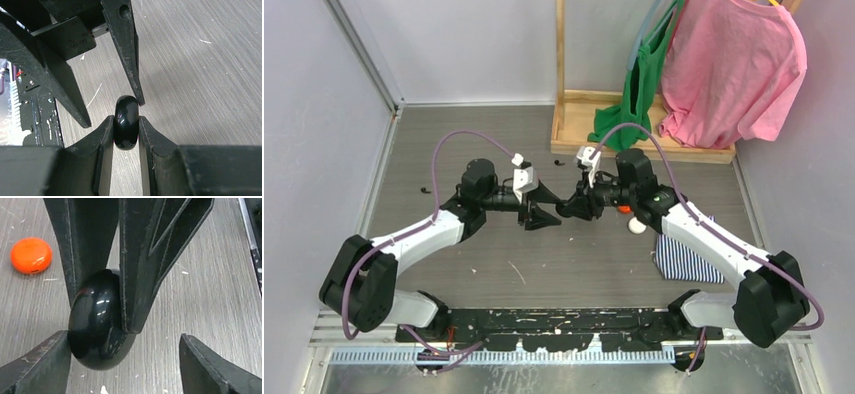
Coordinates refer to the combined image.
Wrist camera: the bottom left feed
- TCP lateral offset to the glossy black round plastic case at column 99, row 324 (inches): 0.4 to the left
